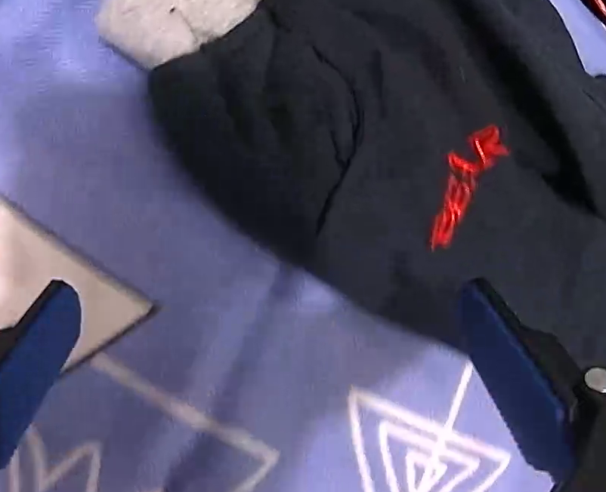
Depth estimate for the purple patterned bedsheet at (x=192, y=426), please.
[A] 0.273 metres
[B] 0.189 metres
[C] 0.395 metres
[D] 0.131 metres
D

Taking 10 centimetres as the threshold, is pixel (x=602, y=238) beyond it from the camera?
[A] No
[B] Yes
B

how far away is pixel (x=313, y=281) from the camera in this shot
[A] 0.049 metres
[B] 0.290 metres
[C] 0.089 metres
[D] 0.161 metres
D

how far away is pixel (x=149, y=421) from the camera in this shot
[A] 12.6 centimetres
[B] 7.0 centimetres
A

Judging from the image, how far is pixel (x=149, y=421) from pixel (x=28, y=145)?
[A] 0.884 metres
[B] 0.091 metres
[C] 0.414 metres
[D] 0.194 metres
B

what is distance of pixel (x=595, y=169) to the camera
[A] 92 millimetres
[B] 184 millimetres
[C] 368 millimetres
B

